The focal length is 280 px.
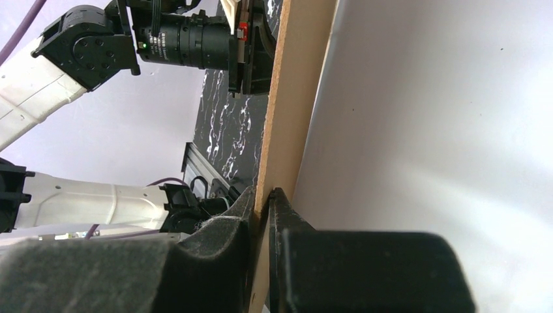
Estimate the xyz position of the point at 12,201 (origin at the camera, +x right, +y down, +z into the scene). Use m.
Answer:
(-0.328, 0.052, 0.347)

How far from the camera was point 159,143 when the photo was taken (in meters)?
0.77

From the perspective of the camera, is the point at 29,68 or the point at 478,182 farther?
the point at 29,68

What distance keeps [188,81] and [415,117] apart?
2.049ft

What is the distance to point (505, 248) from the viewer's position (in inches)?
8.12

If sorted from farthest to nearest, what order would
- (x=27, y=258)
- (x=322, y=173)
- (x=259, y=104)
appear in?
1. (x=259, y=104)
2. (x=322, y=173)
3. (x=27, y=258)

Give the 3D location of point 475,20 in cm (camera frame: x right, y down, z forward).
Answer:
(16.6, -11.6, 23.4)

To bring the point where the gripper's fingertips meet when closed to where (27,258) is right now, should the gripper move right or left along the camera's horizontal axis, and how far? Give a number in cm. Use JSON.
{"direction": "left", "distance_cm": 2.0}

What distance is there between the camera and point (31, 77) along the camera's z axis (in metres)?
0.28

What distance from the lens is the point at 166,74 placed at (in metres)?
0.71

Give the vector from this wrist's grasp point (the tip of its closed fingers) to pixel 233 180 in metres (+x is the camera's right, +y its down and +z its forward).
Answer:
(-0.084, 0.026, 0.445)

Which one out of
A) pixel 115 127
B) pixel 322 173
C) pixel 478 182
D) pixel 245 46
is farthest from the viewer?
pixel 115 127

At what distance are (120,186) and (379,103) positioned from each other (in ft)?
1.35

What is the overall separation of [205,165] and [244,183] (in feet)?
0.67

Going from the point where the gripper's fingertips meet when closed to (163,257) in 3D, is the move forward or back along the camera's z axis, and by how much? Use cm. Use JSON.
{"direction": "back", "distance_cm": 11.8}

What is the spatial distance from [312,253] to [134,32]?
35.0 centimetres

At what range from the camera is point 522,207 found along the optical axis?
19.9 cm

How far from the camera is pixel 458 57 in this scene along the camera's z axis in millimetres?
241

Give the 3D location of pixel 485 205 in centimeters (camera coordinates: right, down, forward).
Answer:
(16.1, 3.6, 21.6)

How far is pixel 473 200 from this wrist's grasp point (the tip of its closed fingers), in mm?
181

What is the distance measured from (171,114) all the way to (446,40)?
2.181ft

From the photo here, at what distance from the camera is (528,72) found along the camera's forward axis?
0.664 ft

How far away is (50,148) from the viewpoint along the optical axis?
634mm

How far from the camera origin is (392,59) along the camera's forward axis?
294 millimetres

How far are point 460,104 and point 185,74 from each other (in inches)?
25.90

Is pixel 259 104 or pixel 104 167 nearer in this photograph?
pixel 259 104

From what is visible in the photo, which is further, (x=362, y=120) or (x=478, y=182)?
(x=362, y=120)
